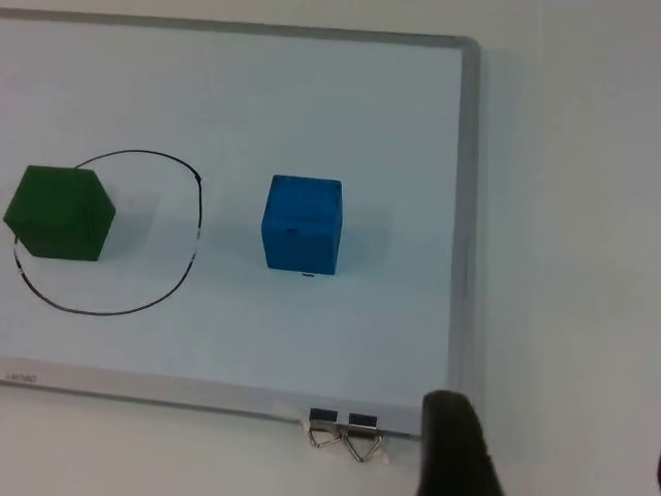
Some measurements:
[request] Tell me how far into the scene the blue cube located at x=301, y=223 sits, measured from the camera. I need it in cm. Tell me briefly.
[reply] The blue cube located at x=301, y=223 has a depth from the camera of 41.9cm.
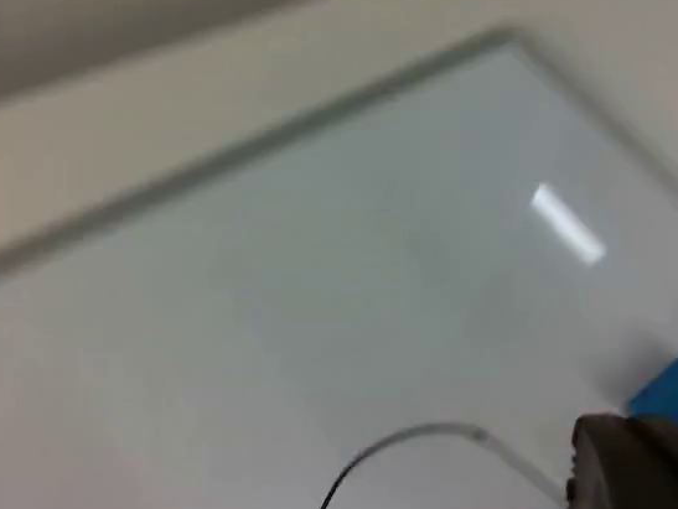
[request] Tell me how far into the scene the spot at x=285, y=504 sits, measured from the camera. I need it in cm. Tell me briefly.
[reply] The spot at x=285, y=504 has a depth from the camera of 33.8cm.
